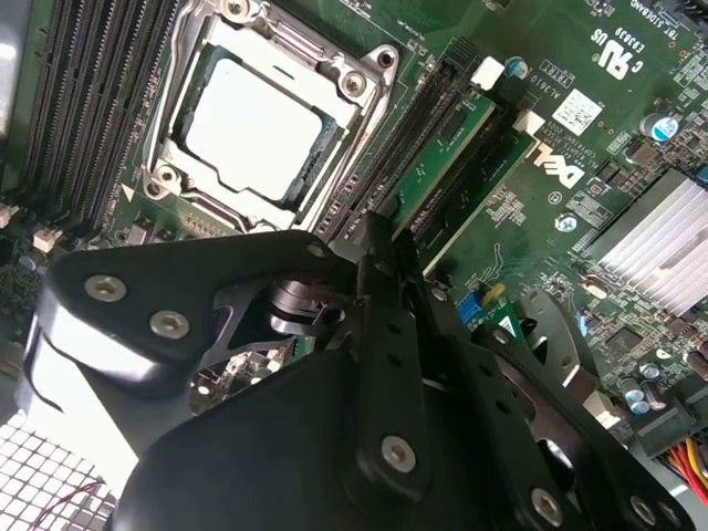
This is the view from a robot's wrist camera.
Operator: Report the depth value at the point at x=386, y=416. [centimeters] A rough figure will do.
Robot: 7cm
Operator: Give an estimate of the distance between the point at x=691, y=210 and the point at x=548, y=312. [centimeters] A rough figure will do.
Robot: 6cm
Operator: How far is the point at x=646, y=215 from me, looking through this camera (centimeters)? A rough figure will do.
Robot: 16cm
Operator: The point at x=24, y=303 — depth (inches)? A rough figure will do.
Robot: 9in
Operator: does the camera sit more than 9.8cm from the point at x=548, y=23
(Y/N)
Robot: Y
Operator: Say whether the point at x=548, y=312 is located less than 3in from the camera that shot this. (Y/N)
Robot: N
